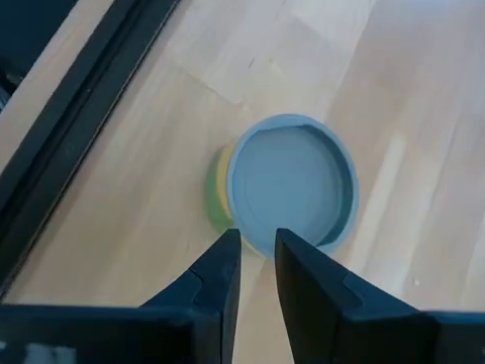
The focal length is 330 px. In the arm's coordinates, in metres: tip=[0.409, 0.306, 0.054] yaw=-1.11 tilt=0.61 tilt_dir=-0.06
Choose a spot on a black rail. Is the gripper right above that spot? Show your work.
Black rail: at (52, 132)
Where the gripper would land: (211, 242)
Offset right in the picture ≈ -0.069 m
Offset up in the picture ≈ 0.041 m
Picture right, in the arm's axes = (cos(yaw), sin(yaw)) = (cos(-1.11), sin(-1.11)) = (0.445, -0.896)
Picture up, in the arm's axes = (-sin(yaw), cos(yaw)) = (0.896, 0.445)
Move = offset right * picture right + offset up * picture up = -0.069 * (0.445, -0.896) + 0.041 * (0.896, 0.445) = (0.006, 0.080) m
Target = tip + move = (0.409, 0.306) + (0.006, 0.080) = (0.415, 0.386) m
Length of the move = sqrt(0.006^2 + 0.080^2) = 0.080 m
Lined up (within 0.02 m)? 0.080 >= 0.02, so no
